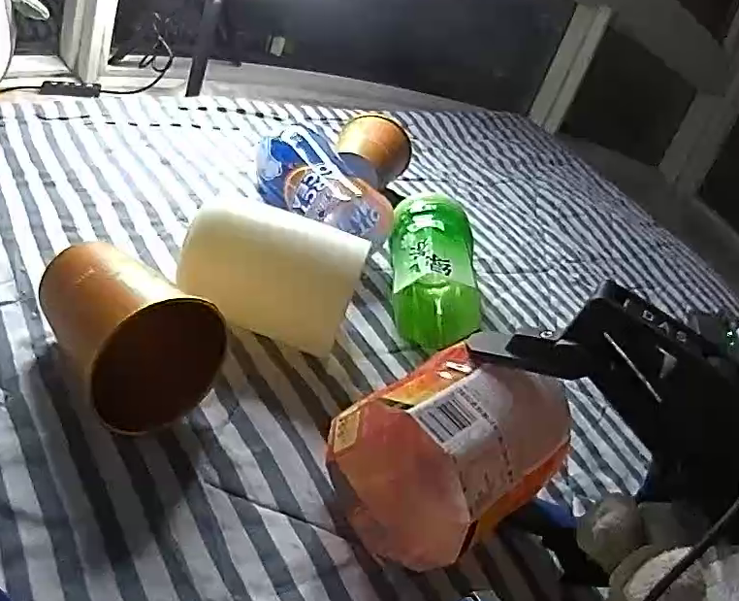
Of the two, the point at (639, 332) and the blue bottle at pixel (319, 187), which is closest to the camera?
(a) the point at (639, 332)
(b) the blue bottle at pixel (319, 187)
a
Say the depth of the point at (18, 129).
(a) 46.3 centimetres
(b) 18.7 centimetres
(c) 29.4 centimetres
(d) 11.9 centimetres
a
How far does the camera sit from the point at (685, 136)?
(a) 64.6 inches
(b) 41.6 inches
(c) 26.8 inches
a
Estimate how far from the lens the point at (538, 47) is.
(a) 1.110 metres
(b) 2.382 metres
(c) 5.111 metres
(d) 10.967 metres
a
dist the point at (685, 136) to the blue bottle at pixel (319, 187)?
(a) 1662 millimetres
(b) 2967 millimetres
a
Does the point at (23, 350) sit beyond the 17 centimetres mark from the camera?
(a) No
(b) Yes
b
